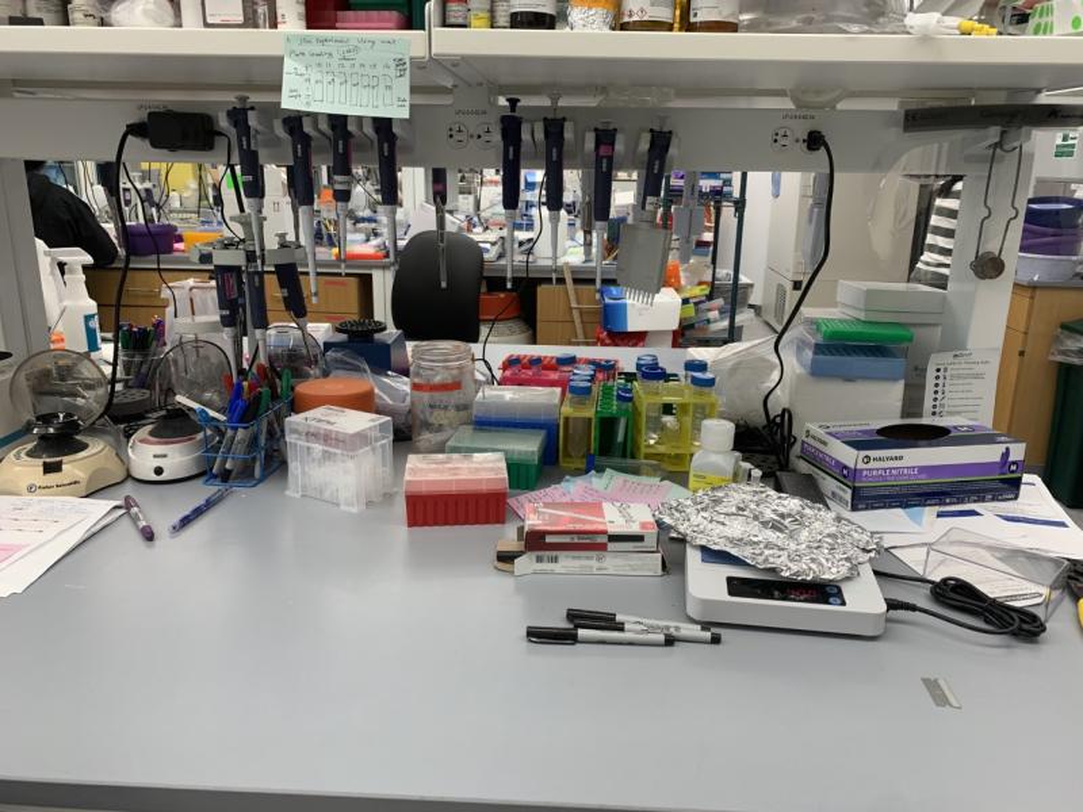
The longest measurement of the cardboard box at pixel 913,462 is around 0.24 m.
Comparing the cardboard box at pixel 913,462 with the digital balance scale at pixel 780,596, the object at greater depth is the cardboard box.
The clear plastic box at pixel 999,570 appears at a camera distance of 0.95 m.
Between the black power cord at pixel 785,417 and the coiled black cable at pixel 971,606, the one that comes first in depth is the coiled black cable.
